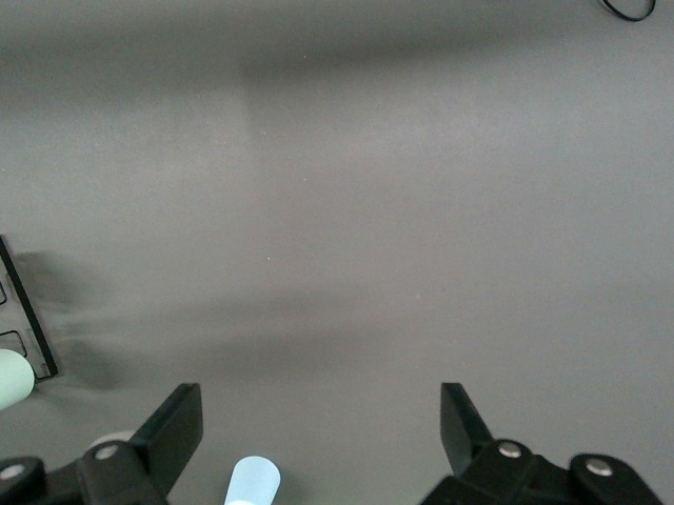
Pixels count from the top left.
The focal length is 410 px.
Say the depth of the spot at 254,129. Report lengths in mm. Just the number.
544
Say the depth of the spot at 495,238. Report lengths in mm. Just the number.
561
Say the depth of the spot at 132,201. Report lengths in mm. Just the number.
568
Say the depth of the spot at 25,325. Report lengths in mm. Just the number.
608
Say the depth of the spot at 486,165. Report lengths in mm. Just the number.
543
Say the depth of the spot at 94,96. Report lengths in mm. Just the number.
542
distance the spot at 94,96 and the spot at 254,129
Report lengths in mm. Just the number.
221
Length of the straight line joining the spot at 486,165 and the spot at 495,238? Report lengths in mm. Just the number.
100
